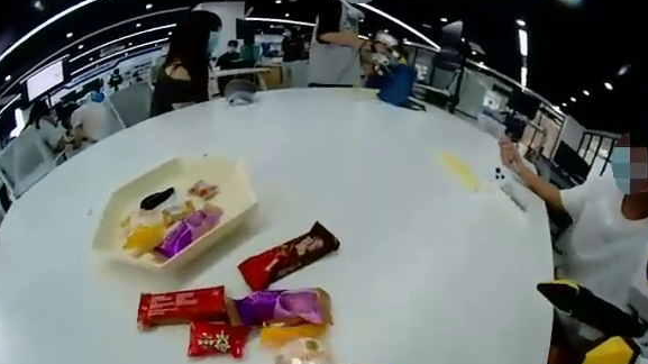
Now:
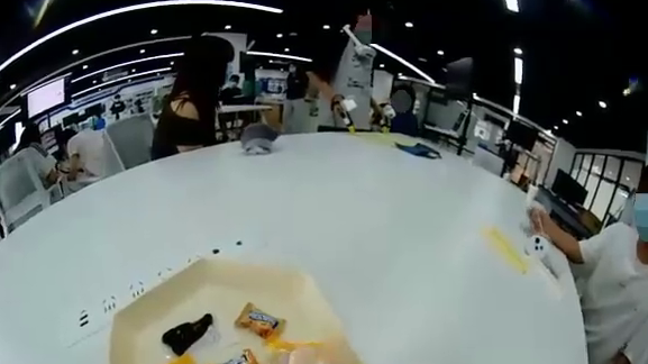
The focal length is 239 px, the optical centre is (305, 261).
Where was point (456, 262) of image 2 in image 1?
[390, 170]
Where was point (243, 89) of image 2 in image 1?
[241, 53]
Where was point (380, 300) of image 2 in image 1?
[300, 183]
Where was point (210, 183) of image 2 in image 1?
[195, 127]
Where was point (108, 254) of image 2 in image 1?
[112, 177]
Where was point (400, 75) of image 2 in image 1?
[405, 41]
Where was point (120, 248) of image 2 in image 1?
[122, 173]
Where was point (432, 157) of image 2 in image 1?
[415, 109]
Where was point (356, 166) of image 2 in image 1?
[325, 110]
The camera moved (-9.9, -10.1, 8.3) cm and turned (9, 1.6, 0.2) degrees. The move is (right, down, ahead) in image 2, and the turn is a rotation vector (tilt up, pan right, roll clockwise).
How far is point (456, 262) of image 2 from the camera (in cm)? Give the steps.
Match in image 1: (390, 170)
Lens distortion: too large to triangulate
Estimated depth: about 32.3 cm
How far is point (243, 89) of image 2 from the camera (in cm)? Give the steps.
Match in image 1: (241, 53)
Lens distortion: too large to triangulate
Estimated depth: about 280.3 cm
